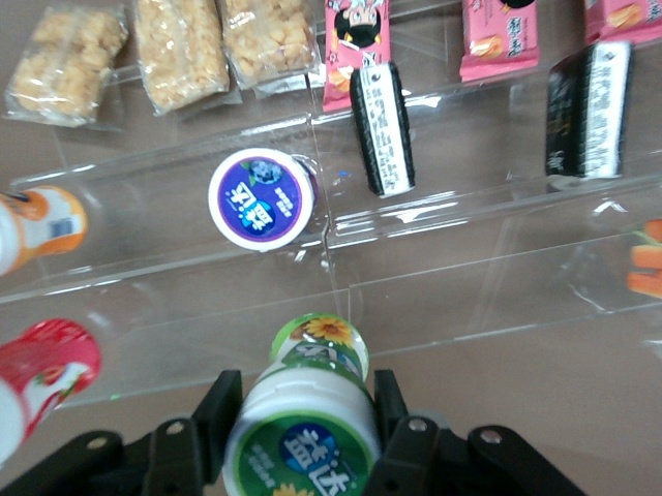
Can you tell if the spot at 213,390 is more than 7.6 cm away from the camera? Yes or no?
Yes.

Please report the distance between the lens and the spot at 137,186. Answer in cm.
38.0 cm.

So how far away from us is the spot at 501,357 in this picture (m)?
0.398 m.

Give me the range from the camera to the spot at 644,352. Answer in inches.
15.4 in.

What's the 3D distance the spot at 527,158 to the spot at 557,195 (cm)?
15.1 cm.

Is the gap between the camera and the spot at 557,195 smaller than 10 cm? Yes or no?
No.

